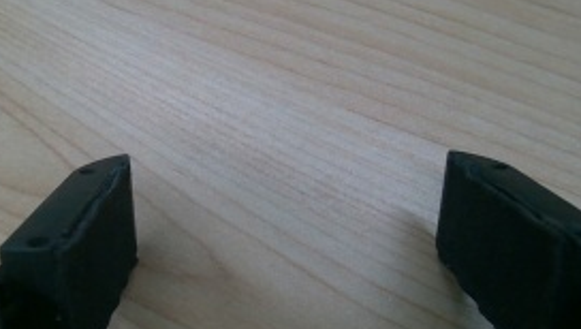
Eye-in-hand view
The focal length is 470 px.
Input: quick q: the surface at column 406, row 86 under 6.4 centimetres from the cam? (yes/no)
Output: No
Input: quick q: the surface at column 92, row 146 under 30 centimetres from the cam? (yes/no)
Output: Yes
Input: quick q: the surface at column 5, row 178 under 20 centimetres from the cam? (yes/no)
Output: Yes
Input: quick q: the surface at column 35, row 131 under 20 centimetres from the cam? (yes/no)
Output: Yes
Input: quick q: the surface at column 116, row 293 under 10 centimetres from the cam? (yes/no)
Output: Yes
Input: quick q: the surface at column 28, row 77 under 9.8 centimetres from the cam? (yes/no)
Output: No
